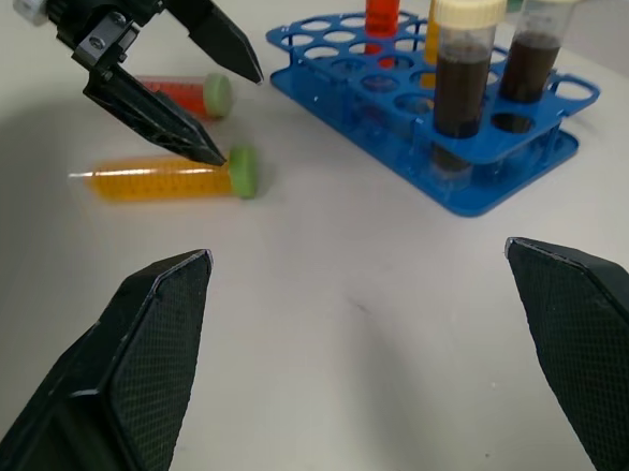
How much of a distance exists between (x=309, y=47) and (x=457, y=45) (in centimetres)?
16.0

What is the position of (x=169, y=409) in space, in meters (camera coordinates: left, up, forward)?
(0.025, -0.030, 0.072)

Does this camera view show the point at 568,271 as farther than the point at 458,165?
No

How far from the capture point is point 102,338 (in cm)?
6.2

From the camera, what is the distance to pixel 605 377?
6.6cm

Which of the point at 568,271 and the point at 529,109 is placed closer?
the point at 568,271

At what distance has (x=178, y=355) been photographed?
3.07 inches

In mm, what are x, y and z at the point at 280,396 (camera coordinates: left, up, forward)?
(14, -68, 178)

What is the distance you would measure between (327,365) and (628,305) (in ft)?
0.46

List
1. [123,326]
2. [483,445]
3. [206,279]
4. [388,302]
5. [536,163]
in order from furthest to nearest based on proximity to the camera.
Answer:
[536,163] → [388,302] → [483,445] → [206,279] → [123,326]

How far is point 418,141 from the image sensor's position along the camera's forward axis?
10.41 inches

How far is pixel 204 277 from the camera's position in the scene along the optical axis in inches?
3.88

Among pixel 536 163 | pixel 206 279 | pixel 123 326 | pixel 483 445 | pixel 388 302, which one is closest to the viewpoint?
pixel 123 326

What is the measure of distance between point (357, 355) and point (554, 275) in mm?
123

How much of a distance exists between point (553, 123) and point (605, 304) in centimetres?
21.9

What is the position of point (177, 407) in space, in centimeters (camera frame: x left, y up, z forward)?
(2.5, -3.1, 7.6)

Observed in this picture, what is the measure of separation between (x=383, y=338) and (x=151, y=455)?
14.5 centimetres

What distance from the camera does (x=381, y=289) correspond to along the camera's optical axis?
219 mm

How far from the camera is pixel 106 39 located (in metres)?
0.19

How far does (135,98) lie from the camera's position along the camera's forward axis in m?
0.21

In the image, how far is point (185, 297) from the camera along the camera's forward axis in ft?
0.27

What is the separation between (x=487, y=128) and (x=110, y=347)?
23.9 centimetres
